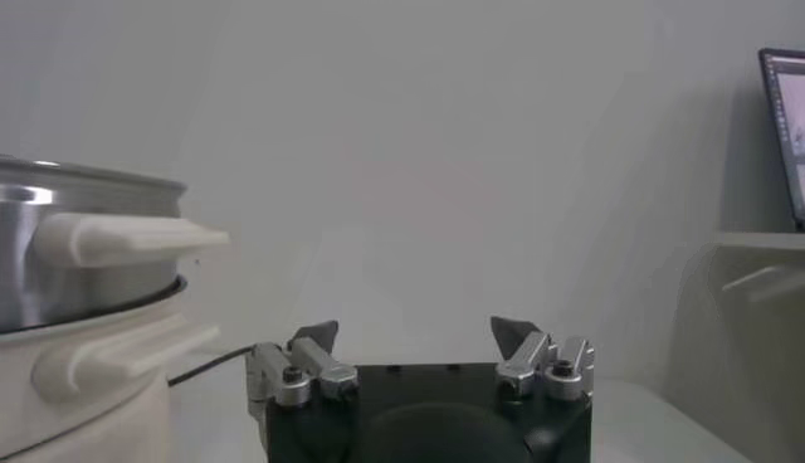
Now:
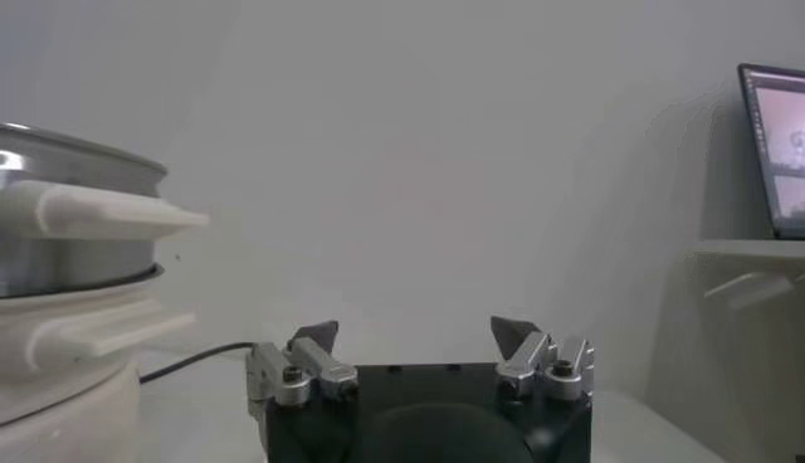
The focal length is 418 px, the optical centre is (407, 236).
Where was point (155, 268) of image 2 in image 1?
[178, 282]
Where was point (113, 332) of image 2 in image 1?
[144, 353]
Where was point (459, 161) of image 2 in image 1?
[471, 159]
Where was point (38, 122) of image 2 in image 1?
[61, 134]
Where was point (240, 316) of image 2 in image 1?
[260, 317]
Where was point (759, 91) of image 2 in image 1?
[780, 77]
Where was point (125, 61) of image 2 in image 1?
[140, 71]
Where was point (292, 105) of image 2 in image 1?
[304, 108]
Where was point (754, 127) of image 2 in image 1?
[775, 116]
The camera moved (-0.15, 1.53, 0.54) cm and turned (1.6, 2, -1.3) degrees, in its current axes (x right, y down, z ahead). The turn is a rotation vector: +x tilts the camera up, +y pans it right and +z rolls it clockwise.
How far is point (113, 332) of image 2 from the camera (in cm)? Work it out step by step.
Match in image 1: (144, 353)
Lens distortion: small
With the camera's turn undone = (144, 353) rotated by (-1.6, -2, 1.3) degrees = (118, 362)
Shift in y = 362 − 332 = 30 px
Pixels from centre = 362 − 236 = 126 px
Depth = (focal length × move down − pixels from centre × move ahead) / shift = (418 × 1.53 − 126 × 0.54) / 30 = (639.54 − 68.04) / 30 = 571.5 / 30 = 19.1 cm
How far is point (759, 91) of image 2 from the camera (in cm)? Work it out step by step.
Match in image 1: (780, 77)
Lens distortion: small
With the camera's turn undone = (780, 77) rotated by (-1.6, -2, 1.3) degrees = (754, 103)
Shift in y = 103 − 91 = 12 px
Pixels from centre = 103 − 236 = -133 px
Depth = (focal length × move down − pixels from centre × move ahead) / shift = (418 × 1.53 − (-133) × 0.54) / 12 = (639.54 − (-71.82)) / 12 = 711.36 / 12 = 59.3 cm
